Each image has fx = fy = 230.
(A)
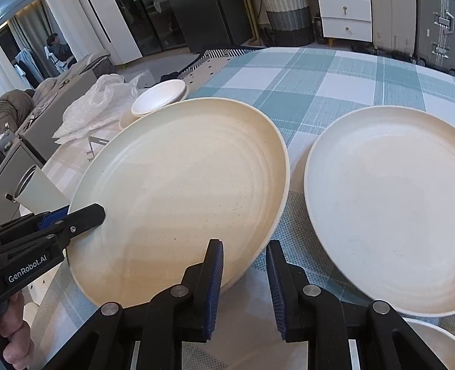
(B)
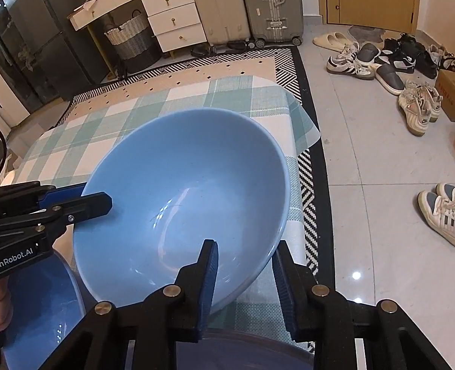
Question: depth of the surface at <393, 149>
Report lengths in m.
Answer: 0.81 m

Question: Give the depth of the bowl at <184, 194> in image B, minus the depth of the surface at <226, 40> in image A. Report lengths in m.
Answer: -1.61 m

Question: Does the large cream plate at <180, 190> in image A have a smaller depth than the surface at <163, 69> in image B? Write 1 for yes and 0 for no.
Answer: 1

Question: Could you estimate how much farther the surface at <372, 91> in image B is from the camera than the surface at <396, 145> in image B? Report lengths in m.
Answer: 0.21 m

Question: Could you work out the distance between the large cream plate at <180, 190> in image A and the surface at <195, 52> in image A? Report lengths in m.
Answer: 2.39 m

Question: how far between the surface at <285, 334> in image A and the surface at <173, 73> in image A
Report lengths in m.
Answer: 2.18 m

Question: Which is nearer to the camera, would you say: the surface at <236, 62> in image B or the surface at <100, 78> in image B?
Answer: the surface at <236, 62> in image B

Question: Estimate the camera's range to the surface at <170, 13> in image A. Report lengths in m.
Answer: 1.93 m

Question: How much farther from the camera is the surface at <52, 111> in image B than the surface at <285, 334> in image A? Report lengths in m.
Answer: 1.96 m

